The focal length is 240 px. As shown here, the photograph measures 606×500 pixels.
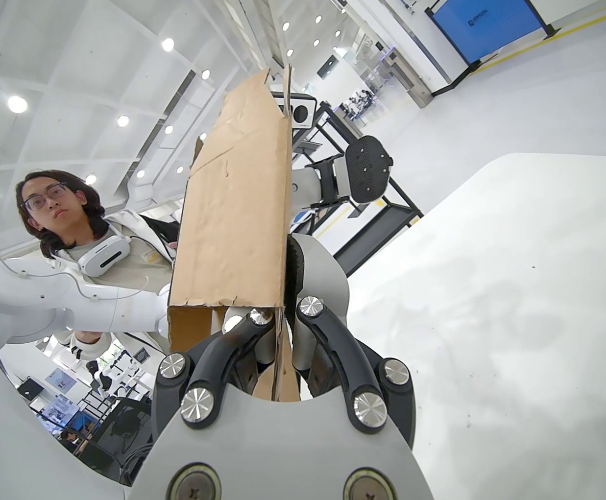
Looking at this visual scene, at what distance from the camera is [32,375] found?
2.80 meters

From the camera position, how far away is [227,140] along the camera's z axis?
0.13m

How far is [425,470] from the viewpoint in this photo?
0.22 meters

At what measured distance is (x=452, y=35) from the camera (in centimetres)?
305.0

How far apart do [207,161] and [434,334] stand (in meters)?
0.34

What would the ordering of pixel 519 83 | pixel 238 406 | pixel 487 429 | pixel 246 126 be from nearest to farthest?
pixel 238 406 → pixel 246 126 → pixel 487 429 → pixel 519 83

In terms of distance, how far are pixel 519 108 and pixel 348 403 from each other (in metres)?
2.80

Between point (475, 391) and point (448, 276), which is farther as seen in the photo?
point (448, 276)

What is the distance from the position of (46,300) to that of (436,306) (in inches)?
24.34

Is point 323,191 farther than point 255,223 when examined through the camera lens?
Yes

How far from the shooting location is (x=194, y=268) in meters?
0.11

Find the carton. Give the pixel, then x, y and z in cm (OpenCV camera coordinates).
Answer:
(236,214), at (-3.3, -1.6, 11.0)

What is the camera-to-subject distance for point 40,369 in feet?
9.47

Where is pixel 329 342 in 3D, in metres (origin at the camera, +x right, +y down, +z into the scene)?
(0.008, 0.030, 0.076)

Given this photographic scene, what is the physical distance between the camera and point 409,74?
3693 millimetres

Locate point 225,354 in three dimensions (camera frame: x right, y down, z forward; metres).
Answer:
(-0.025, 0.033, 0.073)

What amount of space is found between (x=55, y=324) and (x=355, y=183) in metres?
0.53

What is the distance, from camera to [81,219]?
70.4cm
